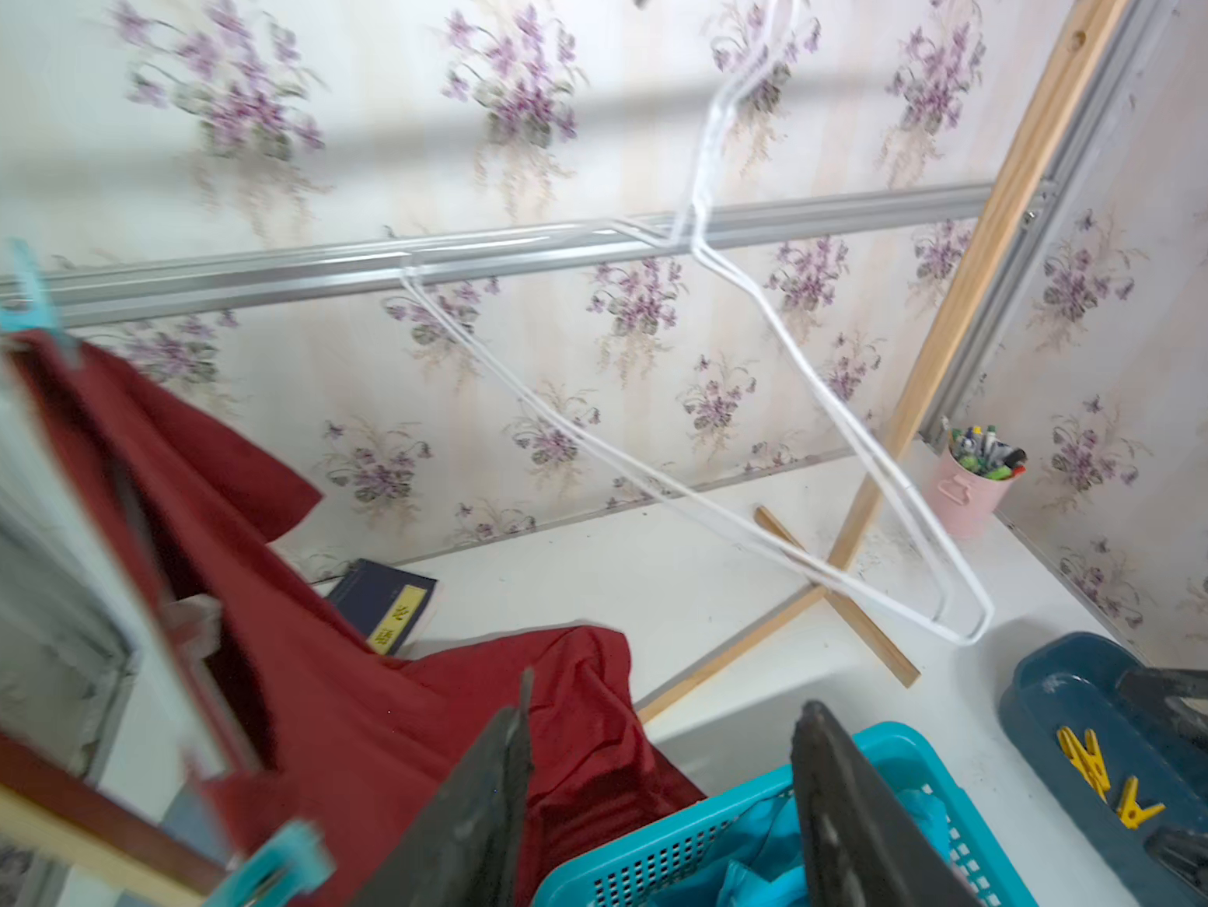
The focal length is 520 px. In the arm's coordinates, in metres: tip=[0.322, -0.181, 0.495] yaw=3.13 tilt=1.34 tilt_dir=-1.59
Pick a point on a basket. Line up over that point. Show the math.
Basket: at (650, 859)
Where the gripper would land: below the picture
Offset right in the picture ≈ 0.009 m
Offset up in the picture ≈ 0.069 m
Picture right, in the arm's axes = (cos(yaw), sin(yaw)) = (cos(3.13), sin(3.13)) = (-1.000, 0.012)
Picture up, in the arm's axes = (-sin(yaw), cos(yaw)) = (-0.012, -1.000)
Move = offset right * picture right + offset up * picture up = 0.009 * (-1.000, 0.012) + 0.069 * (-0.012, -1.000) = (-0.010, -0.069) m
Target = tip + move = (0.322, -0.181) + (-0.010, -0.069) = (0.312, -0.250) m
Length of the move = sqrt((-0.010)^2 + (-0.069)^2) = 0.070 m
Lined up to begin with (within 0.02 m)? 0.070 >= 0.02, so no
